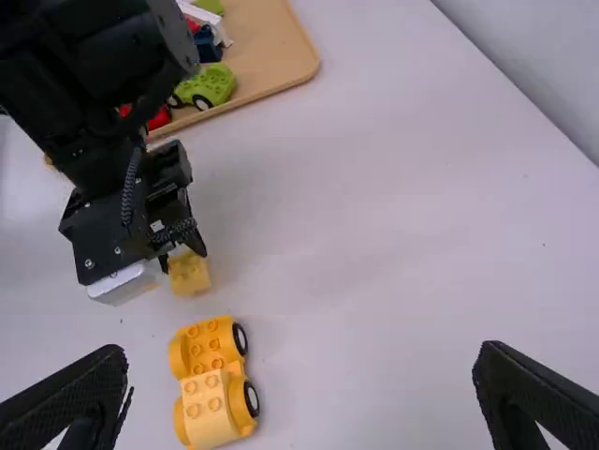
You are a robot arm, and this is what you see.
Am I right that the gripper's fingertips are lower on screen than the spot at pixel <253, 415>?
No.
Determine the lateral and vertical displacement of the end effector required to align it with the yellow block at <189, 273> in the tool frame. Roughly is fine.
You'd move 0.10 meters left and 0.11 meters down.
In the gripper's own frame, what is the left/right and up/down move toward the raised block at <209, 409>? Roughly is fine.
Go 0.07 meters left and 0.15 meters down.
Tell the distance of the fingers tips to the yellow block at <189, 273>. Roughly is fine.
About 0.26 meters straight-line.
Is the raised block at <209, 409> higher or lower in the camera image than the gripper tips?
The raised block at <209, 409> is lower in the camera image.
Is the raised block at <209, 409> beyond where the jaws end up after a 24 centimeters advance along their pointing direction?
No.
